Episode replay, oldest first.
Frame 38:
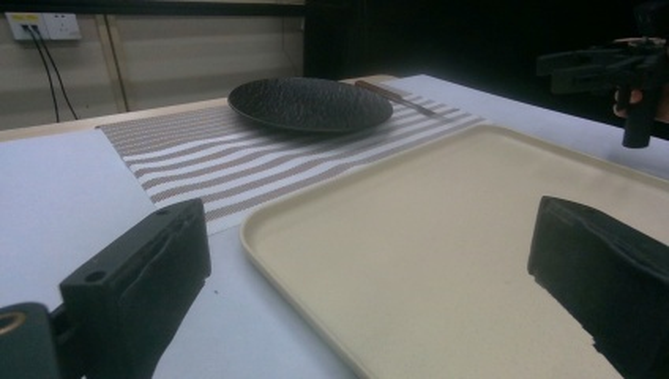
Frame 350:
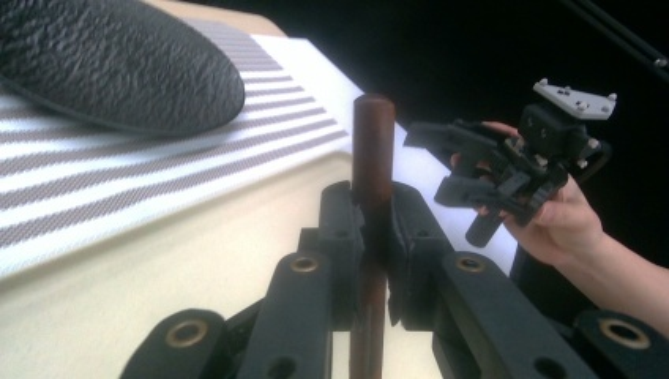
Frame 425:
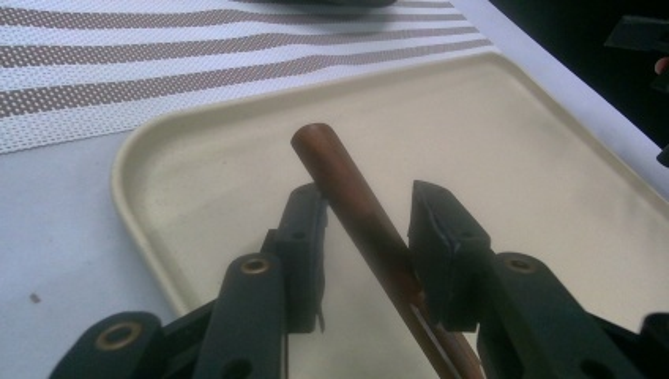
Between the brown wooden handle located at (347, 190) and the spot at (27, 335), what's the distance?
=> Around 9.0 centimetres
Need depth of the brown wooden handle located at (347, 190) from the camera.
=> Around 8.9 centimetres
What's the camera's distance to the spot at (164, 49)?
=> Around 16.5 centimetres
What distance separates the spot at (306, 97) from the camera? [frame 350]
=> Around 46.8 centimetres
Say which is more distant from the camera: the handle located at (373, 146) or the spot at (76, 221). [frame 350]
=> The spot at (76, 221)
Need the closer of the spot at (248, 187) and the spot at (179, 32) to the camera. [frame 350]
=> The spot at (248, 187)
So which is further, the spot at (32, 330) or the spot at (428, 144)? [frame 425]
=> The spot at (428, 144)
